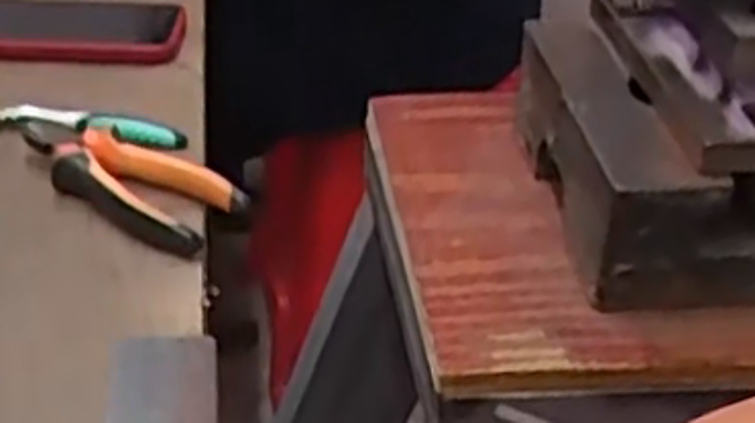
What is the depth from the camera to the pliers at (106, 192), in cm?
69.3
